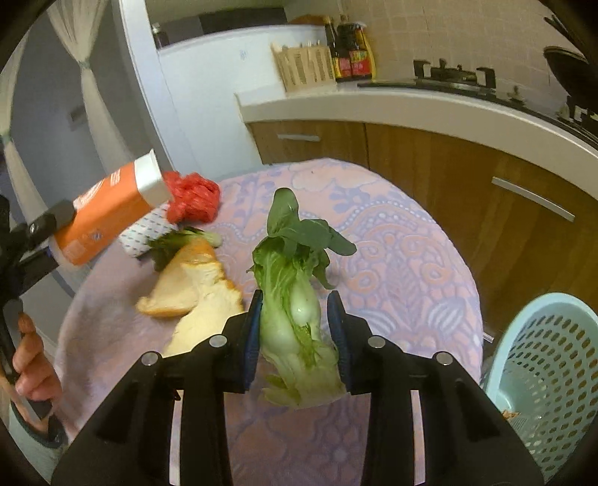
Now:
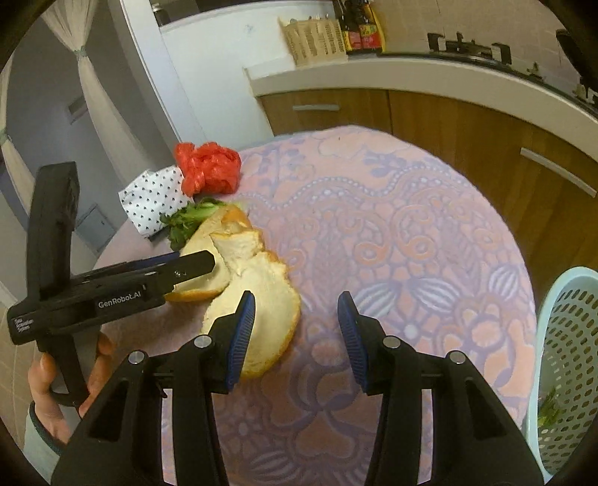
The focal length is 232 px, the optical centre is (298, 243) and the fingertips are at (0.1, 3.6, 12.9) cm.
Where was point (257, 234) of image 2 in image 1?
[219, 265]
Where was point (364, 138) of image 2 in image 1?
[336, 172]
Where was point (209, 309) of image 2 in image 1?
[179, 325]
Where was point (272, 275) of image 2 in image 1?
[229, 300]
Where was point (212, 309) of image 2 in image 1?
[181, 325]
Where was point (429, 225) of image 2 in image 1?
[377, 260]
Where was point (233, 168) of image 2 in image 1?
[213, 198]
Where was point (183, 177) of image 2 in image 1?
[168, 204]
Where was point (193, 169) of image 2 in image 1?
[176, 198]
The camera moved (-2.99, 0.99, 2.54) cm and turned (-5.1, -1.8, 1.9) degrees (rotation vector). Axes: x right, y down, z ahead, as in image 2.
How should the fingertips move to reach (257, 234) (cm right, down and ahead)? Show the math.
Same point in image 1: (219, 265)
Lens distortion: too large to triangulate
Depth ≈ 15.9 cm
Right of the camera = (x - centre x) · depth / focal length = (257 - 298) · 15.9 / 232 = -2.8 cm
Down from the camera = (y - centre y) · depth / focal length = (234 - 243) · 15.9 / 232 = -0.6 cm
Offset = (right, down, depth) - fingertips = (-2.8, -0.6, 15.9) - (0.1, 3.6, 12.9) = (-2.9, -4.2, 3.0) cm
Between the fingers? no
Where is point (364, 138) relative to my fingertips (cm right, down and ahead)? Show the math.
Same point in image 1: (336, 172)
Lens distortion: too large to triangulate
Depth ≈ 28.0 cm
Right of the camera ≈ 9.0 cm
Down from the camera ≈ -14.1 cm
Offset = (right, down, depth) - fingertips = (9.0, -14.1, 28.0) - (0.1, 3.6, 12.9) = (8.9, -17.7, 15.1) cm
Between the fingers? no
